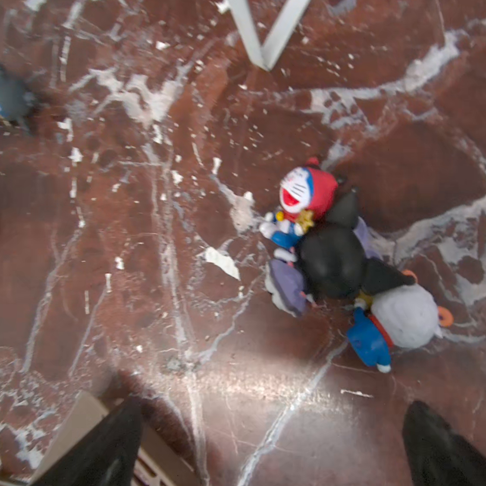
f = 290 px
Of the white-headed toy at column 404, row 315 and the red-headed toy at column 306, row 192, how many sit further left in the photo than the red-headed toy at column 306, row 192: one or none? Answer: none
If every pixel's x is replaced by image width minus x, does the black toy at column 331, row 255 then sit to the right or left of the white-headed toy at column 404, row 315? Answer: right
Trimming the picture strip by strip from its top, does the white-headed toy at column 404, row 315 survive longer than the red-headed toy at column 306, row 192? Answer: yes
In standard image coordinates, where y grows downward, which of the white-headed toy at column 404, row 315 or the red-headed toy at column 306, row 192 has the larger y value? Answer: the white-headed toy
